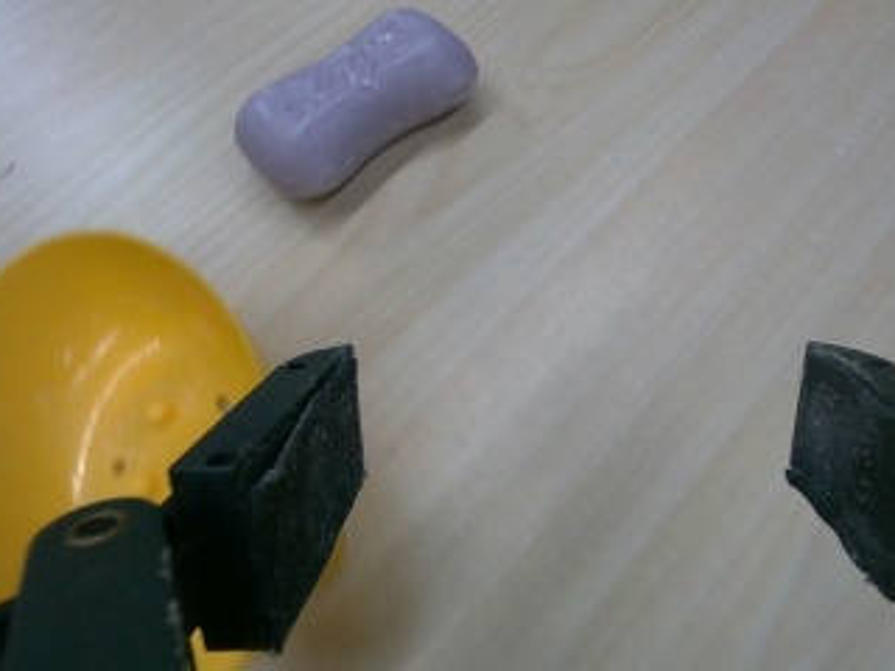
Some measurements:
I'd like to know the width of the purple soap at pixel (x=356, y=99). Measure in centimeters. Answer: Looks like 3.8 cm.
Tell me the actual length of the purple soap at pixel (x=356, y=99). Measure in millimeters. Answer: Maybe 89 mm.
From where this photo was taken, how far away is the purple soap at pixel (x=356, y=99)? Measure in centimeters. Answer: I'd estimate 21.8 cm.
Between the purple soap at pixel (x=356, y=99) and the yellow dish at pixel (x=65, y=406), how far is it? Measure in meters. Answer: They're about 0.134 m apart.
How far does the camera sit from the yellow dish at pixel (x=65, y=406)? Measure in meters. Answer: Roughly 0.166 m.
